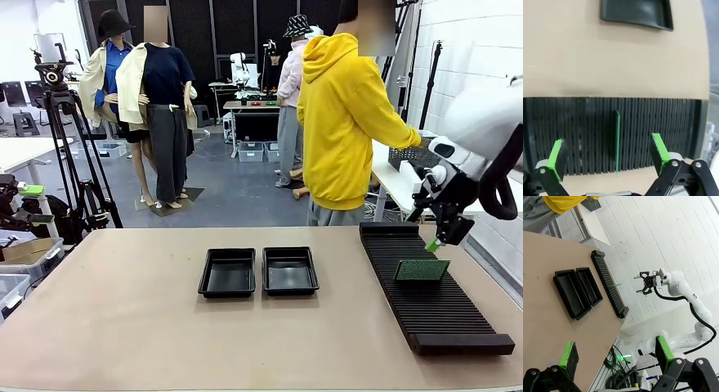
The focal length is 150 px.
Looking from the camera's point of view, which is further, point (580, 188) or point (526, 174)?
point (580, 188)

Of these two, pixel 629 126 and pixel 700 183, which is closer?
pixel 700 183

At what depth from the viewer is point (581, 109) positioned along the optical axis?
0.291 metres

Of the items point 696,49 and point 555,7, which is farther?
point 696,49

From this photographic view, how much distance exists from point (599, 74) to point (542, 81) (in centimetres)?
12.6

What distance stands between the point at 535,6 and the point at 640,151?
435 millimetres

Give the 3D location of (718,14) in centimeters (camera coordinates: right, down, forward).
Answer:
(149.8, -127.6, 165.2)

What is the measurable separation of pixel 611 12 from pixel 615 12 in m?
0.010

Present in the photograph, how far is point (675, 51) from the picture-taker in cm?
37.8

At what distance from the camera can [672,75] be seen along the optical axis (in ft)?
1.238

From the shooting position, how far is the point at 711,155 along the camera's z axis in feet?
5.093

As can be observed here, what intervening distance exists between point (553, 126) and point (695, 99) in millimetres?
388

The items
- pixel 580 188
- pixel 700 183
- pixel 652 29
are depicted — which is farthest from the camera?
pixel 652 29

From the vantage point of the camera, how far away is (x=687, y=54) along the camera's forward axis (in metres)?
0.392

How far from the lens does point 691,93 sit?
402 millimetres

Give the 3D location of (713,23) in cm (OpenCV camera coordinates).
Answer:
(130.9, -103.9, 160.4)

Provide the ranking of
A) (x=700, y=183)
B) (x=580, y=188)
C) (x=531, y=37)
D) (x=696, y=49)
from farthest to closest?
1. (x=696, y=49)
2. (x=580, y=188)
3. (x=531, y=37)
4. (x=700, y=183)

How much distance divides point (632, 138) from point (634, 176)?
12.1 cm

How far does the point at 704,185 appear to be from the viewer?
71 mm

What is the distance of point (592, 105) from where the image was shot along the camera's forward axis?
298 millimetres

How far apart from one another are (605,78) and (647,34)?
6.29 inches

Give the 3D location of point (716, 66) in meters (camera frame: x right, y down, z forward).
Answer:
(1.239, -0.408, 1.619)

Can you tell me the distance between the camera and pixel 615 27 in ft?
1.067
